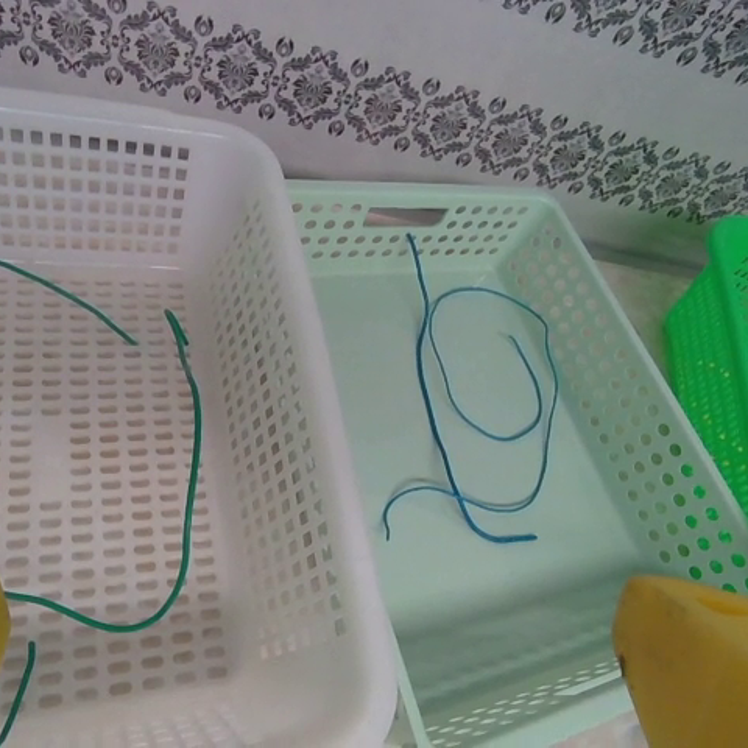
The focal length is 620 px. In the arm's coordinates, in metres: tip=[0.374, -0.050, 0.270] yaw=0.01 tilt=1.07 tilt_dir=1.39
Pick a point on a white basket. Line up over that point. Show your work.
White basket: pixel (52, 109)
Going straight down, the gripper lands at: (143, 722)
Gap right in the image ≈ -0.104 m
Gap up in the image ≈ 0.291 m
Image right, in the arm's axes = (cos(yaw), sin(yaw)) = (cos(0.01), sin(0.01)) = (1.000, 0.010)
Image up, in the arm's axes = (-sin(yaw), cos(yaw)) = (-0.010, 1.000)
Move = gap right × image right + gap up × image up = -0.104 × (1.000, 0.010) + 0.291 × (-0.010, 1.000) = (-0.107, 0.290) m
Target = tip + move = (0.374, -0.050) + (-0.107, 0.290) = (0.267, 0.240) m
Length of the move = √((-0.107)² + 0.290²) = 0.309 m
Lined up before moving (within 0.02 m)? 0.309 ≥ 0.02, so no
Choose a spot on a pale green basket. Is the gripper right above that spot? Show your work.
Pale green basket: pixel (566, 234)
Going straight down, the gripper lands at: (143, 722)
Gap right in the image ≈ 0.258 m
Gap up in the image ≈ 0.326 m
Image right, in the arm's axes = (cos(yaw), sin(yaw)) = (cos(0.01), sin(0.01)) = (1.000, 0.010)
Image up, in the arm's axes = (-sin(yaw), cos(yaw)) = (-0.010, 1.000)
Move = gap right × image right + gap up × image up = 0.258 × (1.000, 0.010) + 0.326 × (-0.010, 1.000) = (0.255, 0.329) m
Target = tip + move = (0.374, -0.050) + (0.255, 0.329) = (0.629, 0.279) m
Length of the move = √(0.255² + 0.329²) = 0.416 m
Lined up (within 0.02 m)? 0.416 ≥ 0.02, so no
